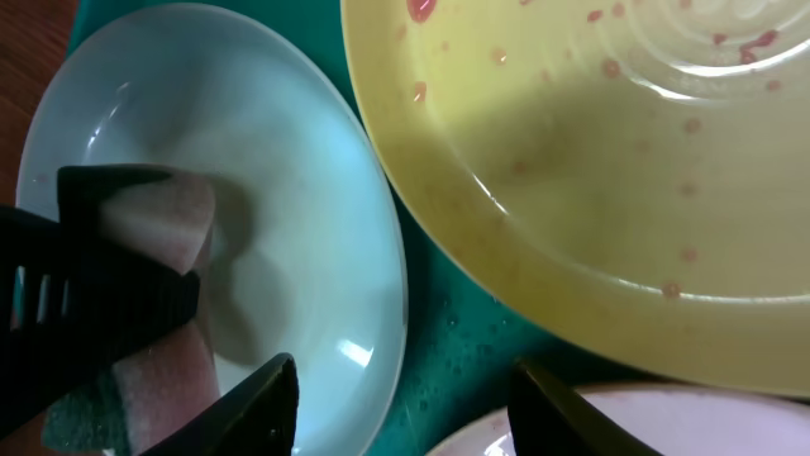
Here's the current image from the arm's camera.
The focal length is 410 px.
Input: Please state the horizontal and vertical adjustment that aligns the gripper's axis with the white plate at (186, 90). Measure in mm. Answer in a sentence.
Output: Shift it 89 millimetres to the left and 52 millimetres up.
Input: How much does the wrist need to advance for the fingertips to be even with the white plate at (186, 90), in mm? Tell me briefly.
Output: Still 103 millimetres.
